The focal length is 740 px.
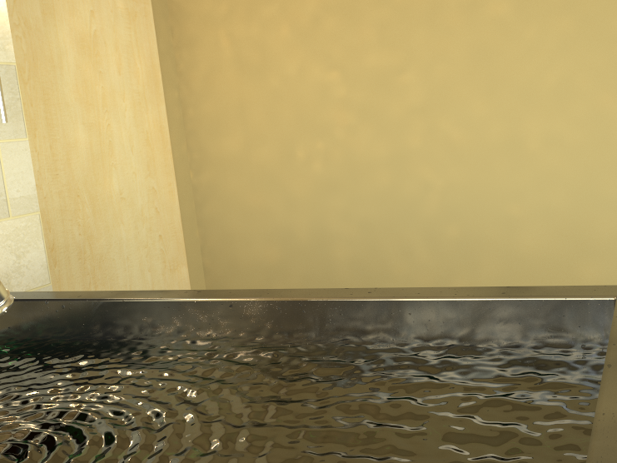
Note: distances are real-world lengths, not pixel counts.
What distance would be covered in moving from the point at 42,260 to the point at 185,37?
1966 mm

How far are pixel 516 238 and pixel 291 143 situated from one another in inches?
55.9

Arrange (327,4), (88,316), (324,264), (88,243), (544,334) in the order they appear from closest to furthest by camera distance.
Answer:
(544,334)
(88,316)
(88,243)
(327,4)
(324,264)

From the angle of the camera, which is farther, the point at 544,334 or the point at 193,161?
the point at 193,161

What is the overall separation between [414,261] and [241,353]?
2.52 m

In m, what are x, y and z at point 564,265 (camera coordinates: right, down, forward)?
(1.34, 0.18, 3.83)

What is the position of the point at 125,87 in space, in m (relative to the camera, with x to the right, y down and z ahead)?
(-1.03, -0.81, 4.17)

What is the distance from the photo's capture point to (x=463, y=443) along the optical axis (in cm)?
117

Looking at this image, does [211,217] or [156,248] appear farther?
[211,217]

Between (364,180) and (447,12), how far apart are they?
1026mm

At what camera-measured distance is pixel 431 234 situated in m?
4.11

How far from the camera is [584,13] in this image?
11.7 ft

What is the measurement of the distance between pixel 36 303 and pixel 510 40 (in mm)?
2695

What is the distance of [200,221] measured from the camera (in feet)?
15.6

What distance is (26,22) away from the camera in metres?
3.54

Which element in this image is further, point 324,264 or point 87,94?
point 324,264

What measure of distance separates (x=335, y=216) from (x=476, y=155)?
91 cm

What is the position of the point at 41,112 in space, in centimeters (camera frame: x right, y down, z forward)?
(-129, -58, 361)

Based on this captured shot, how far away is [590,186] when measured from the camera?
3708 mm

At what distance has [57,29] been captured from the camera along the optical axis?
3720 mm

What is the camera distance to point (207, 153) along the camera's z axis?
4.64 metres

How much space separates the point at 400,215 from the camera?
4.17 meters

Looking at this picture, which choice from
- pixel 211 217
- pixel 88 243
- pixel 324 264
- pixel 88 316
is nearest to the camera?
pixel 88 316
